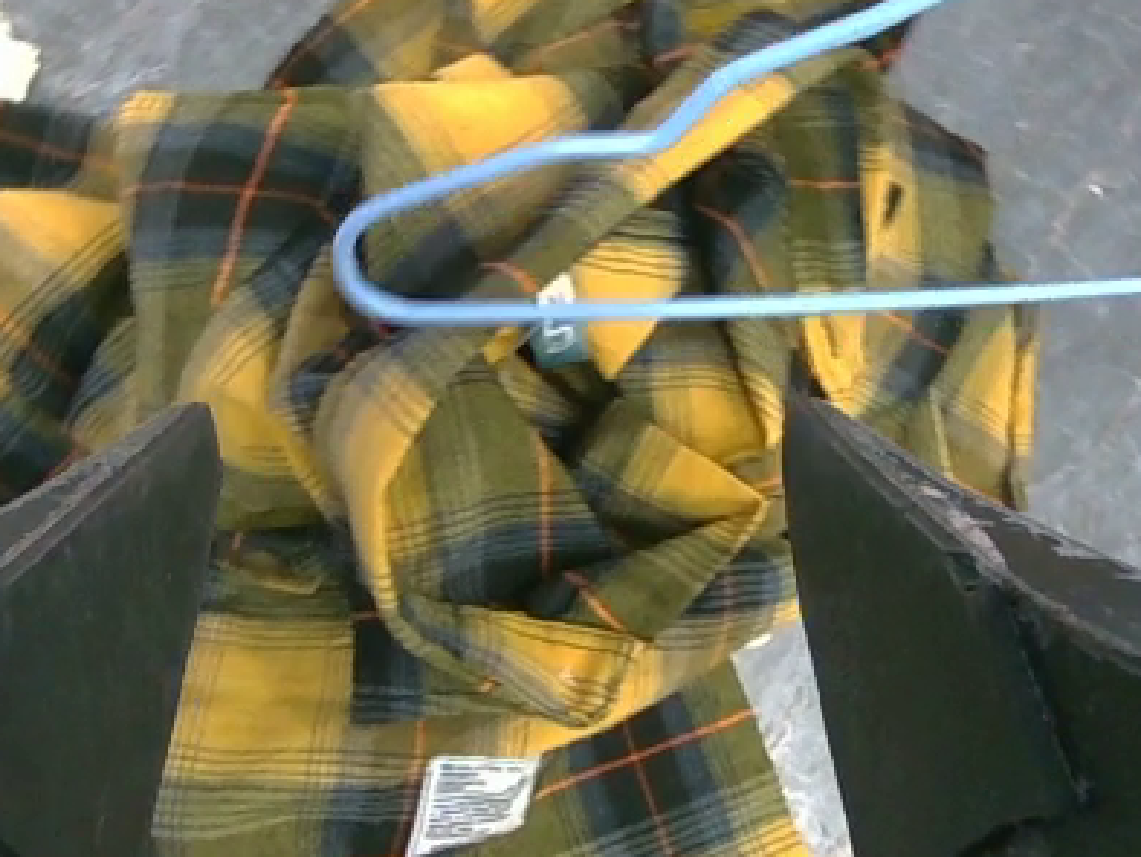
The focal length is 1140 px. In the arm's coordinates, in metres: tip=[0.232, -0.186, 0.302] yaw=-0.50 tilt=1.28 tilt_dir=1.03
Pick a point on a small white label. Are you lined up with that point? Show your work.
Small white label: pixel (473, 800)
Going straight down, the gripper lands at: (418, 589)
Error right in the picture ≈ 0.023 m
Error up in the picture ≈ -0.055 m
Picture right, in the arm's axes = (cos(yaw), sin(yaw)) = (cos(-0.50), sin(-0.50)) = (0.878, -0.479)
Picture up, in the arm's axes = (-sin(yaw), cos(yaw)) = (0.479, 0.878)
Move = error right * picture right + error up * picture up = 0.023 * (0.878, -0.479) + (-0.055) * (0.479, 0.878) = (-0.006, -0.059) m
Target = tip + move = (0.232, -0.186) + (-0.006, -0.059) = (0.226, -0.245) m
Length of the move = sqrt((-0.006)^2 + (-0.059)^2) = 0.059 m
Lined up (within 0.02 m)? 0.059 >= 0.02, so no
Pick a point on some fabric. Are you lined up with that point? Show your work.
Fabric: pixel (499, 554)
Going straight down, the gripper lands at: (418, 589)
Error right in the picture ≈ 0.024 m
Error up in the picture ≈ 0.012 m
Picture right, in the arm's axes = (cos(yaw), sin(yaw)) = (cos(-0.50), sin(-0.50)) = (0.878, -0.479)
Picture up, in the arm's axes = (-sin(yaw), cos(yaw)) = (0.479, 0.878)
Move = error right * picture right + error up * picture up = 0.024 * (0.878, -0.479) + 0.012 * (0.479, 0.878) = (0.027, -0.001) m
Target = tip + move = (0.232, -0.186) + (0.027, -0.001) = (0.259, -0.187) m
Length of the move = sqrt(0.027^2 + (-0.001)^2) = 0.027 m
Lined up (within 0.02 m)? 0.027 >= 0.02, so no
